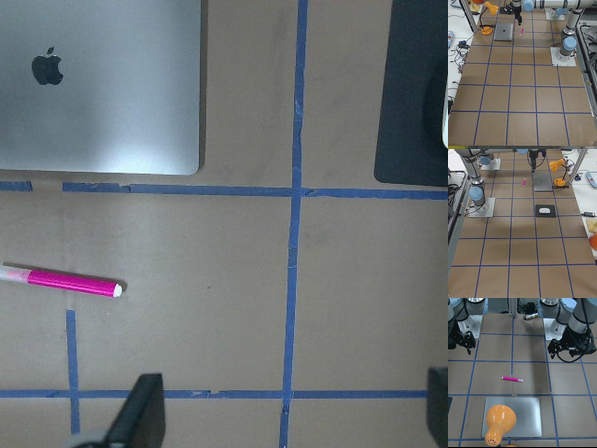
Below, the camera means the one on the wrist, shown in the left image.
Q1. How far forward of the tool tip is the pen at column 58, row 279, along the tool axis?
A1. 0.306 m

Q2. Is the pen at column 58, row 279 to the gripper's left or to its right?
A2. left

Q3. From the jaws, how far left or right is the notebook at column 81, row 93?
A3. left 0.193 m

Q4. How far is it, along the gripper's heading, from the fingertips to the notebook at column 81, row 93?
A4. 0.296 m

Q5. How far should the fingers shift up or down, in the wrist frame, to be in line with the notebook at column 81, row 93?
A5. up 0.158 m

